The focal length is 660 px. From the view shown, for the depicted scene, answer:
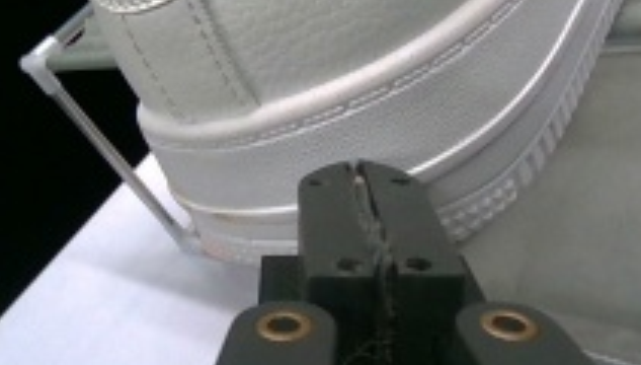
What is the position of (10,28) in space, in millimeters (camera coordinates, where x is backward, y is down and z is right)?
(-1161, -276, -558)

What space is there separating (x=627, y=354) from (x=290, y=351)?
0.279 meters

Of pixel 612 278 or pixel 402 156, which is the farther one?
pixel 612 278

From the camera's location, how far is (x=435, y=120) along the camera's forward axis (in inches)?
4.88

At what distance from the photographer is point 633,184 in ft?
1.199

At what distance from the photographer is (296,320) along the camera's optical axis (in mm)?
72

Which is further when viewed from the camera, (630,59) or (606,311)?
(630,59)

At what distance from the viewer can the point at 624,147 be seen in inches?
15.21

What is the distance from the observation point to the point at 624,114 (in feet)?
1.325

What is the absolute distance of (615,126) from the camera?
1.315 feet

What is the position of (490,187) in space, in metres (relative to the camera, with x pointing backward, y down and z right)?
(-0.145, 0.001, 0.037)

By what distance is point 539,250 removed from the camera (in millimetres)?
363

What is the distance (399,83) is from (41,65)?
1.169 ft

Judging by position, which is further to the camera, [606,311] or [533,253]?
[533,253]

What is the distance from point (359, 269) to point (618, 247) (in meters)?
0.298

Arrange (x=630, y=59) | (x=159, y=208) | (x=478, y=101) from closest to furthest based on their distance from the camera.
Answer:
(x=478, y=101) → (x=630, y=59) → (x=159, y=208)

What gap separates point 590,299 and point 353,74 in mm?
258

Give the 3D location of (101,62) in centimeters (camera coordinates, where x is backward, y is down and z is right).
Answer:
(-35.8, -6.6, -12.0)

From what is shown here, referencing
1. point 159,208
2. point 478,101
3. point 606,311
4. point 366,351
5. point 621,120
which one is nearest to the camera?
point 366,351

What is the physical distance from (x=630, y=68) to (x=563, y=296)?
17.7 cm

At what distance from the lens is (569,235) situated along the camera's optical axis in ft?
1.187

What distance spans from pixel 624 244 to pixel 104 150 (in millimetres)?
334

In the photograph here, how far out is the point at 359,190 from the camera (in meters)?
0.113
